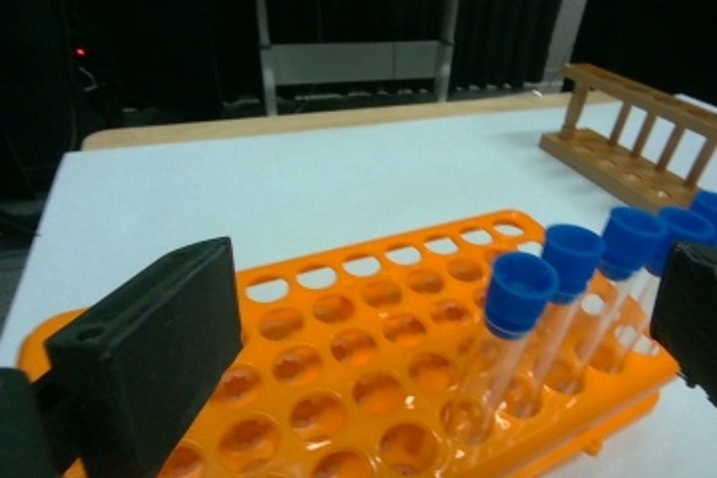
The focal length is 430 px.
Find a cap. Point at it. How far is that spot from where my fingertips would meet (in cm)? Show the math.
Where the fingertips would meet: at (441, 268), depth ≈ 11.4 cm
Cap: at (634, 230), depth ≈ 12.3 cm
Forward = object depth - fingertip depth = 12.3 - 11.4 = 0.9 cm
Right of the fingertips ≈ 5.6 cm
Down from the fingertips ≈ -1.0 cm
Total distance = sqrt(forward^2 + right^2 + down^2) = sqrt(0.9^2 + 5.6^2 + (-1.0)^2) = 5.8 cm
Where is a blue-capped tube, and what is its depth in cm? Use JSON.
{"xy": [522, 283], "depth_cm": 11.0}
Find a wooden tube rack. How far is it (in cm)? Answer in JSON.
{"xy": [638, 178], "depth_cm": 39.2}
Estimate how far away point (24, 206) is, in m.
1.179
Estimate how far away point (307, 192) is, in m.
0.353
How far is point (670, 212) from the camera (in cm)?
13.8
